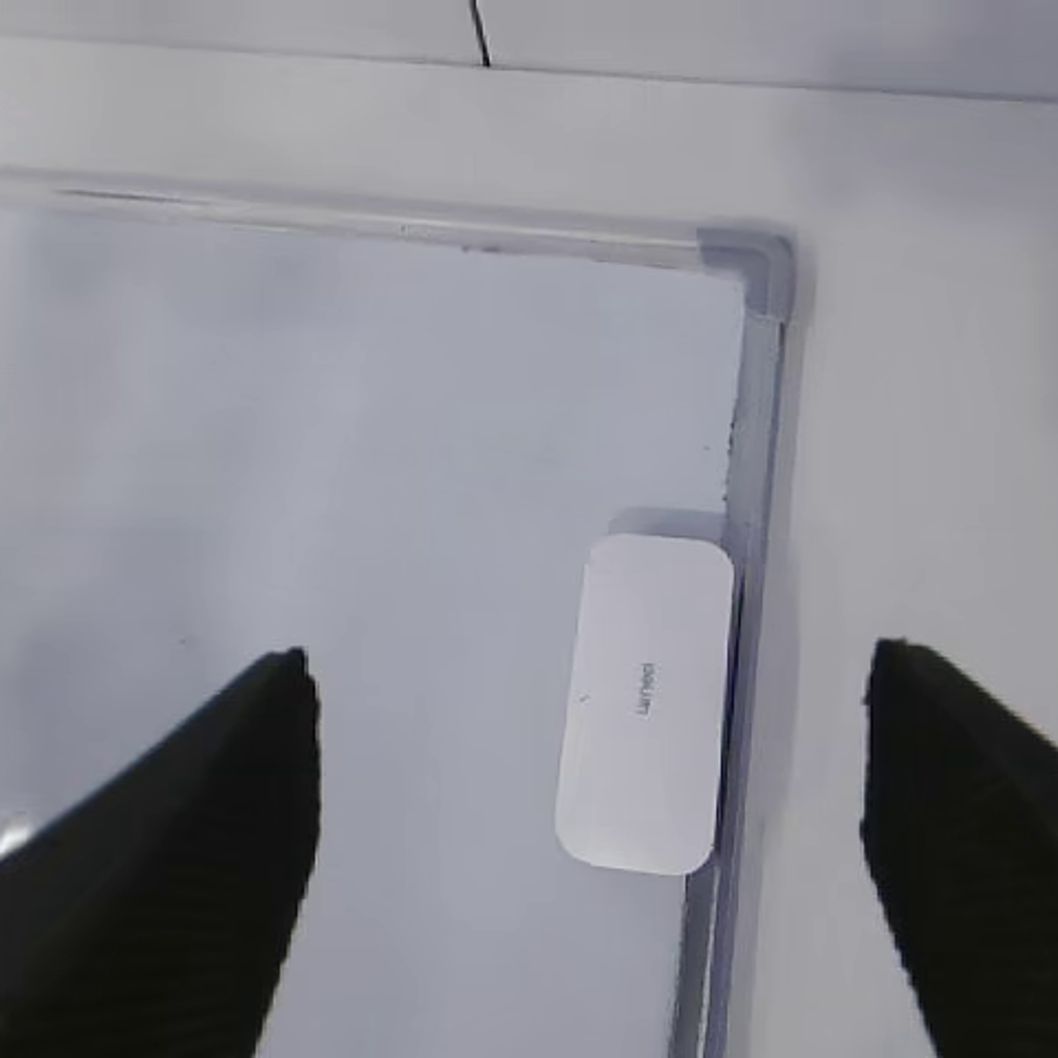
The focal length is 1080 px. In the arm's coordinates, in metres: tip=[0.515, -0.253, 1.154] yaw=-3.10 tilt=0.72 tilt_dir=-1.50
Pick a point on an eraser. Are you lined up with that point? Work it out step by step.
Eraser: pixel (646, 702)
Where the gripper would land, going straight down: (592, 783)
Error right in the image ≈ 0.021 m
Error up in the image ≈ 0.030 m
Image right, in the arm's axes = (cos(yaw), sin(yaw)) = (cos(-3.10), sin(-3.10)) = (-0.999, -0.042)
Image up, in the arm's axes = (-sin(yaw), cos(yaw)) = (0.042, -0.999)
Move = error right · image right + error up · image up = 0.021 · (-0.999, -0.042) + 0.030 · (0.042, -0.999) = (-0.020, -0.031) m
New position = tip + move = (0.515, -0.253) + (-0.020, -0.031) = (0.495, -0.284) m
Length of the move = √((-0.020)² + (-0.031)²) = 0.037 m
Lined up (within 0.02 m)? 0.037 ≥ 0.02, so no
